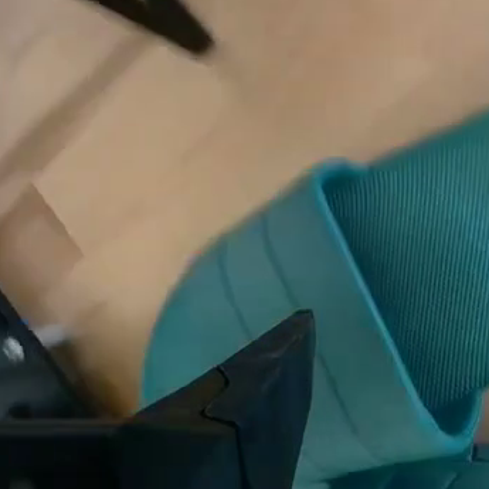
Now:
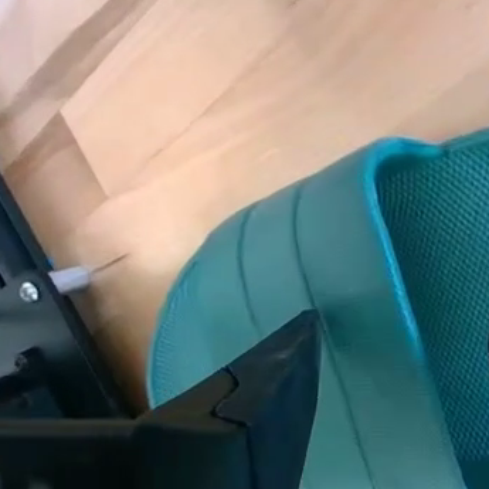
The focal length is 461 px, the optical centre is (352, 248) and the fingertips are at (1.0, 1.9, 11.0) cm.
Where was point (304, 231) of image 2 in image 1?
[277, 247]
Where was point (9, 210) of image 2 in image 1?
out of view
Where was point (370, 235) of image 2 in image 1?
[330, 240]
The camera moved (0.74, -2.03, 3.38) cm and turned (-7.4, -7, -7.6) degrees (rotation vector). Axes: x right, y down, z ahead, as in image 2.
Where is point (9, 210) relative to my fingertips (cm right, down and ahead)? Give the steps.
In image 1: out of view, so can't triangulate
Estimated depth ≈ 21.9 cm
Right of the camera ≈ -16.6 cm
Down from the camera ≈ -1.8 cm
Offset = (right, down, depth) − fingertips = (-16.6, -1.8, 21.9) − (1.0, 1.9, 11.0) = (-17.6, -3.7, 10.9) cm
Between the fingers? no
